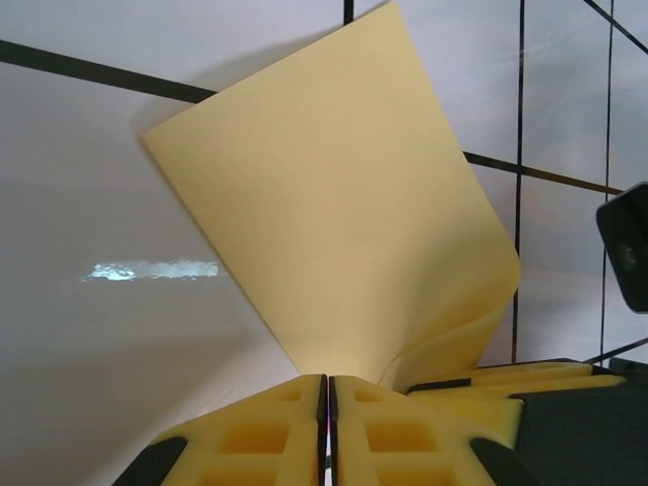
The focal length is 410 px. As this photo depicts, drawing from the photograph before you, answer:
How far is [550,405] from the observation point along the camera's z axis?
0.335ft

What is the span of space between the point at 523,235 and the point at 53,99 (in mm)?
181

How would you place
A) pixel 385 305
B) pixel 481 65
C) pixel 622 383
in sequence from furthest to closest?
pixel 481 65 → pixel 385 305 → pixel 622 383

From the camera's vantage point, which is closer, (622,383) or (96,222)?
(96,222)

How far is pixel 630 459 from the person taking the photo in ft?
0.32

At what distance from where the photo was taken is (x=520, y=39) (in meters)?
0.18

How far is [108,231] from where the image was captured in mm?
86

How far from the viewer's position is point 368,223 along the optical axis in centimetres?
12.9

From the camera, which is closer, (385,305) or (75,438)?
(75,438)

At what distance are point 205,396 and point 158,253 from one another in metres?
0.04

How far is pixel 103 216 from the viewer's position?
0.09 metres

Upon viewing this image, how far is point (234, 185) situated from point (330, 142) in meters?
0.03

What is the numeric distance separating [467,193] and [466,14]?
69 millimetres

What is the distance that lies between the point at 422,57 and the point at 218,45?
7.6cm

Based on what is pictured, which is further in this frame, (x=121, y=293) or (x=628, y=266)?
(x=628, y=266)

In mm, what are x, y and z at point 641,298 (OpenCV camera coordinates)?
(114, 20, 145)

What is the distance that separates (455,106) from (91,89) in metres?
0.12

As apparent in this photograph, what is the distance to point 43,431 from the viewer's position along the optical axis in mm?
80

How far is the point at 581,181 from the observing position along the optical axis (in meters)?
0.22

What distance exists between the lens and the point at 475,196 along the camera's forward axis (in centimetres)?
16.3

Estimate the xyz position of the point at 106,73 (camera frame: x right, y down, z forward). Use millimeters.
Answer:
(-46, -36, 85)

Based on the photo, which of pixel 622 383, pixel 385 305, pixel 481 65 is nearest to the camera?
pixel 622 383

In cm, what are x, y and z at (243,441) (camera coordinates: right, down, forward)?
(-1.4, 3.5, 7.2)
